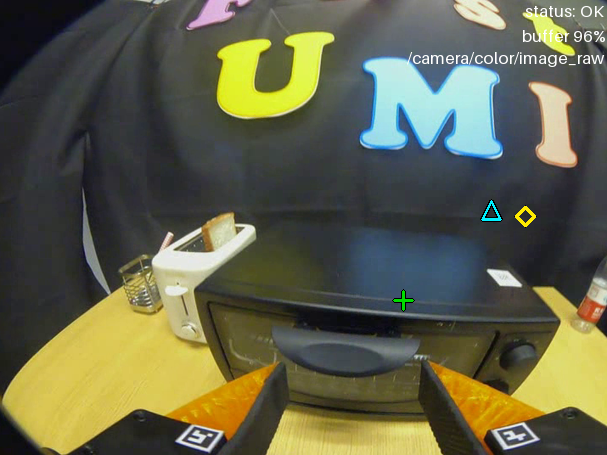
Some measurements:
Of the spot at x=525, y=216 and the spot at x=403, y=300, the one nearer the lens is the spot at x=403, y=300.
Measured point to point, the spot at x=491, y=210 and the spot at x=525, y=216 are 116 mm apart.
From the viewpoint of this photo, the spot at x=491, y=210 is 596 mm away.
